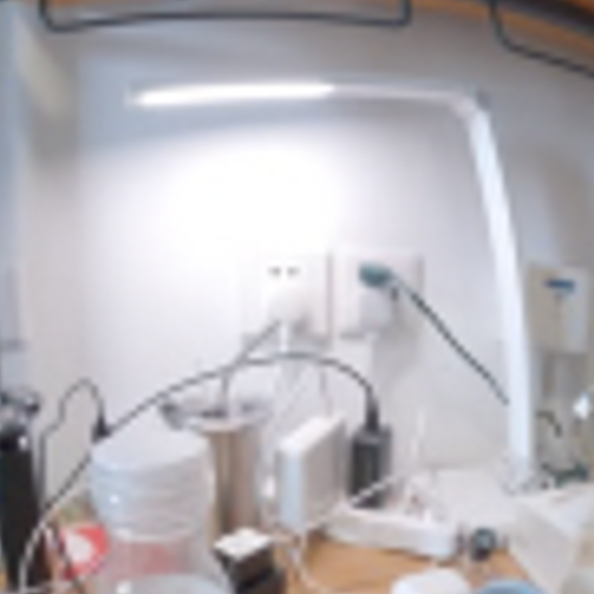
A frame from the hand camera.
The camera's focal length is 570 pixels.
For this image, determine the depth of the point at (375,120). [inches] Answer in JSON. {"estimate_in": 23.4}
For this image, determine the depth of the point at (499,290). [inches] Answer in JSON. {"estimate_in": 24.1}
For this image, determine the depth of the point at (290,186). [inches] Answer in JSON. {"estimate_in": 23.1}
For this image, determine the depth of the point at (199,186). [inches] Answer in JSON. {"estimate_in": 22.5}
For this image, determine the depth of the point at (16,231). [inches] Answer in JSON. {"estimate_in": 21.5}
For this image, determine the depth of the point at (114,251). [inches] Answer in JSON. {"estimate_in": 22.2}
